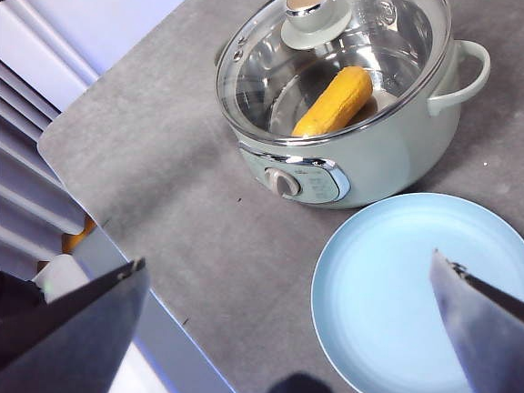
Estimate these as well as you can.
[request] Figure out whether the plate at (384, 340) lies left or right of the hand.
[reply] Right, as far as I can tell.
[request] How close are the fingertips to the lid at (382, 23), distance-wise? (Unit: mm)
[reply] My estimate: 407 millimetres.
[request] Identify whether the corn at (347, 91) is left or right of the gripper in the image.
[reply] For the corn at (347, 91), it's right.
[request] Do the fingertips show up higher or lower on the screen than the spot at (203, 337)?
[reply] In the shot, the fingertips appear higher than the spot at (203, 337).
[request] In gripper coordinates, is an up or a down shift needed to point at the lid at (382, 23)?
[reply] In the end effector's frame, pointing straight at the lid at (382, 23) requires the gripper to move up.
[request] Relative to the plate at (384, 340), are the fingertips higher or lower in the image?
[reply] In the image, the fingertips appear higher than the plate at (384, 340).
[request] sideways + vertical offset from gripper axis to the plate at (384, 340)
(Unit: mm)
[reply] Move the gripper 82 millimetres right and 189 millimetres down.
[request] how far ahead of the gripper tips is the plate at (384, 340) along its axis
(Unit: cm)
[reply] Roughly 18.1 centimetres.
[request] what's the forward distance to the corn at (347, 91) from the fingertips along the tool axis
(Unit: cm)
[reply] Around 33.1 centimetres forward.
